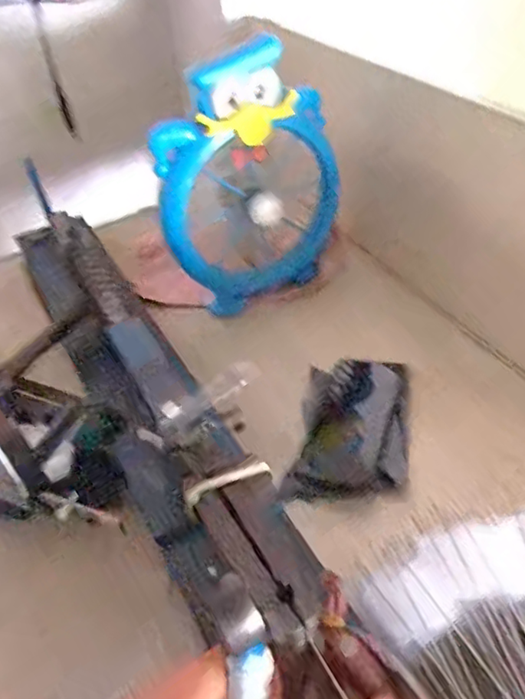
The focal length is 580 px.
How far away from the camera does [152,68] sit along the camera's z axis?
120.9 cm

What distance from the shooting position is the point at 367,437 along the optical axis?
58.9 centimetres

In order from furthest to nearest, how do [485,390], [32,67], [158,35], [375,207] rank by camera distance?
1. [158,35]
2. [32,67]
3. [375,207]
4. [485,390]

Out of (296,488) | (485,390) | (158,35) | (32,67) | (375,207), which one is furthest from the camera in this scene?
(158,35)

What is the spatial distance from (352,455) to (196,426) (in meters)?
0.214

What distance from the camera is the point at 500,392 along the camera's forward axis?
61.1 centimetres

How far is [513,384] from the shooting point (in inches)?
23.87

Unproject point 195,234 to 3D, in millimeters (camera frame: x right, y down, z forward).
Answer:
(-85, -147, 730)

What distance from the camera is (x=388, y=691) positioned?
14.84 inches

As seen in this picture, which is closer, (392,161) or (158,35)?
(392,161)

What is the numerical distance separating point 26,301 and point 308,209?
40.5cm

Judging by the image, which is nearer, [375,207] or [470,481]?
[470,481]

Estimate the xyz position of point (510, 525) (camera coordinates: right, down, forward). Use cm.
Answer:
(16.1, 11.3, 37.9)

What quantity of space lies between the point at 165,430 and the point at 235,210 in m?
0.375

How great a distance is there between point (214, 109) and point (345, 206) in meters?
0.224

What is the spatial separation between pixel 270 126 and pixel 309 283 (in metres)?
0.210

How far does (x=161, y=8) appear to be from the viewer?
106.1 centimetres

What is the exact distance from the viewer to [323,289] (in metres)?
0.747

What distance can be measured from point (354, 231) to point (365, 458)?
0.986 ft

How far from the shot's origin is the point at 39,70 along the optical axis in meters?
0.971

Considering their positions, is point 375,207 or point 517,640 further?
point 375,207

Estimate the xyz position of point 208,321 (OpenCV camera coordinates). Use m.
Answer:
(-0.069, -0.039, 0.765)

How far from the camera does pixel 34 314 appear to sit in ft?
2.639
